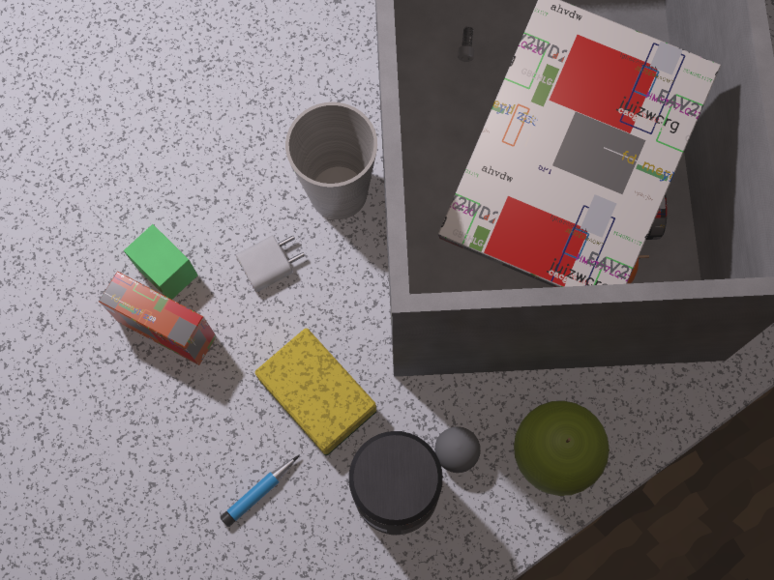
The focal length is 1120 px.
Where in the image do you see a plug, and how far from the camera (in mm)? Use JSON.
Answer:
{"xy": [266, 262], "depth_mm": 1018}

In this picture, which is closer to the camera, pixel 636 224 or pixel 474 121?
pixel 636 224

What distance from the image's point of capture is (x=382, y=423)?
3.267 ft

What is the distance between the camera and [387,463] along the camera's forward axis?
0.88 meters

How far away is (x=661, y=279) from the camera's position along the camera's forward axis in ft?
3.37

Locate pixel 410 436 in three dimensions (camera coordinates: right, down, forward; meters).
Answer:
(0.019, 0.116, 0.883)

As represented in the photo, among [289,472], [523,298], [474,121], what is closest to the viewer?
[523,298]

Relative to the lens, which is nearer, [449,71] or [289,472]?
[289,472]

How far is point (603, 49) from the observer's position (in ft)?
2.88

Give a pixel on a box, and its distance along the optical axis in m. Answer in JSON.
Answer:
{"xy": [578, 149], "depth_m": 0.879}

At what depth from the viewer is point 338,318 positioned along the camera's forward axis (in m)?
1.02

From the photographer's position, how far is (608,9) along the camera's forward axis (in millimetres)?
1107

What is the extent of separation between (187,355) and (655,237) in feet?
1.42

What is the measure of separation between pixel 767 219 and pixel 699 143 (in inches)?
7.41

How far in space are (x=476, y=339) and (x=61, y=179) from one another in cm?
44.6

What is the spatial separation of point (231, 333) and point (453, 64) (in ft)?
1.11

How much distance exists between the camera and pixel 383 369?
39.75 inches

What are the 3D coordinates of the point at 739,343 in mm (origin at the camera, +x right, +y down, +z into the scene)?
(298, 45, 944)

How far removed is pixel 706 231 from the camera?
1.00m
